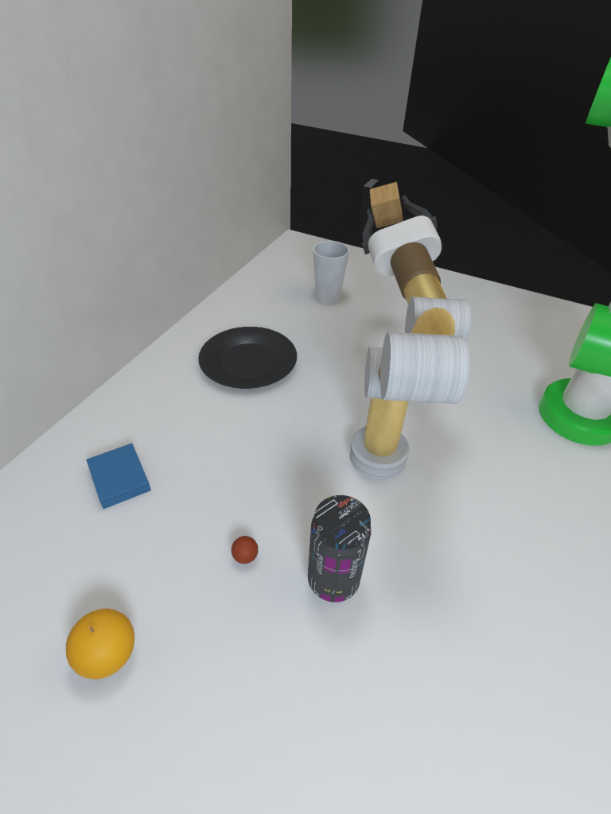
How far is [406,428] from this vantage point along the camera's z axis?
2.606ft

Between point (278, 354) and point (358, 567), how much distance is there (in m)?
0.468

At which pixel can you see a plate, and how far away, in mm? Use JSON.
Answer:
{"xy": [247, 357], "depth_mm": 904}

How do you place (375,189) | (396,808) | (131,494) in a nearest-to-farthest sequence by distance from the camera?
(396,808)
(131,494)
(375,189)

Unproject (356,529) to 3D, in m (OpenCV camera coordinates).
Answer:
(0.051, 0.125, 0.506)

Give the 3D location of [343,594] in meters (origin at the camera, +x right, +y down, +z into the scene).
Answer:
(0.043, 0.215, 0.572)

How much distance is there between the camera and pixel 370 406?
0.669 meters

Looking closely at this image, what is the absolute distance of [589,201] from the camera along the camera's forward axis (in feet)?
10.134

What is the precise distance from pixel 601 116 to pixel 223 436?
809 millimetres

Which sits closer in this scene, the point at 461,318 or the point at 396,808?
the point at 396,808

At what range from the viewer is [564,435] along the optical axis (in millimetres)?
783

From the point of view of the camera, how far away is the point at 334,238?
10.722ft

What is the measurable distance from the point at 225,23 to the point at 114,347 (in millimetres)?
567

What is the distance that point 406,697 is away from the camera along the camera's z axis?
521 millimetres

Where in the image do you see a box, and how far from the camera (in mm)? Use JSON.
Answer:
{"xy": [118, 475], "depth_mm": 688}

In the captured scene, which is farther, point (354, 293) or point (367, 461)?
point (354, 293)

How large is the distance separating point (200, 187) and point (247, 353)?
1.028 ft

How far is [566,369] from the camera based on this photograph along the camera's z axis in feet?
2.992

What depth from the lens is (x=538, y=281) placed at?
2946 mm
